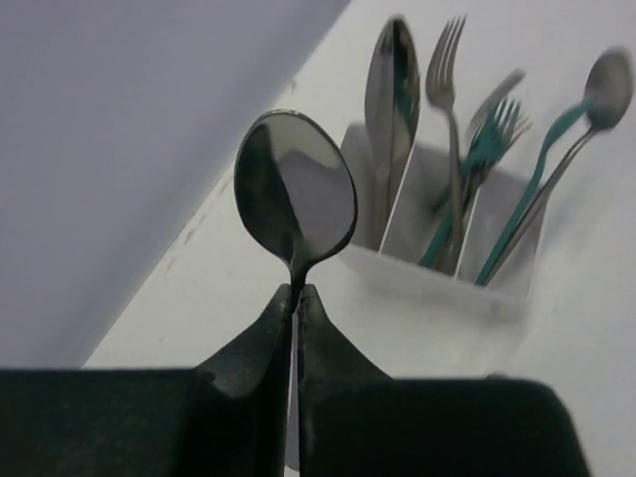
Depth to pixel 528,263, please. ~36.3 cm
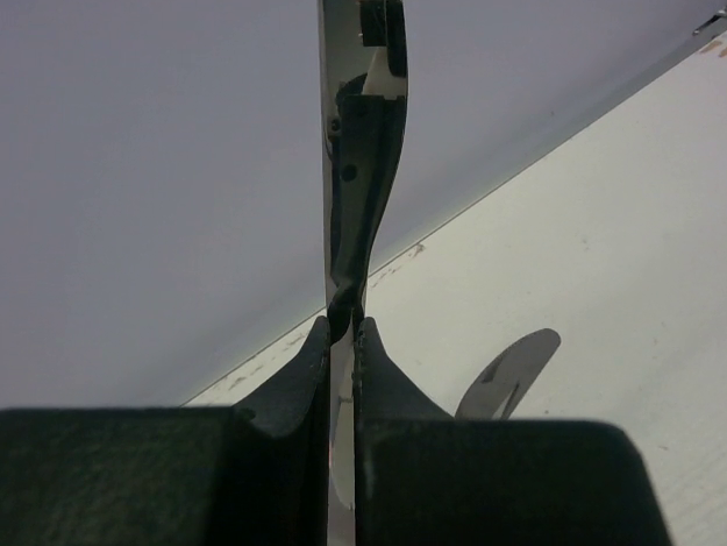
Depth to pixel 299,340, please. ~46.4 cm
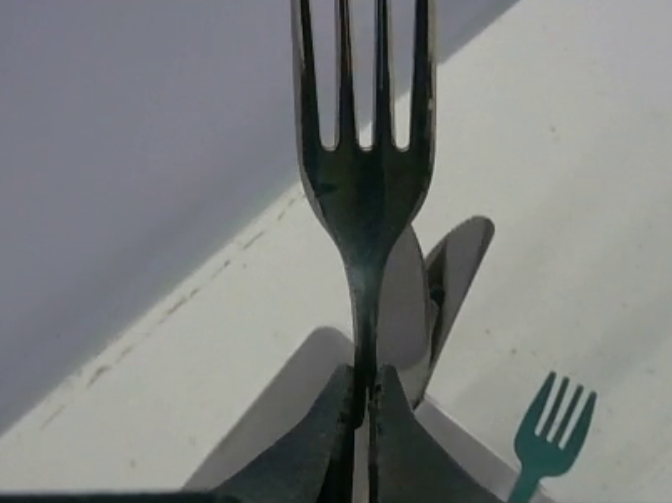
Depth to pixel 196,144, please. ~48.3 cm
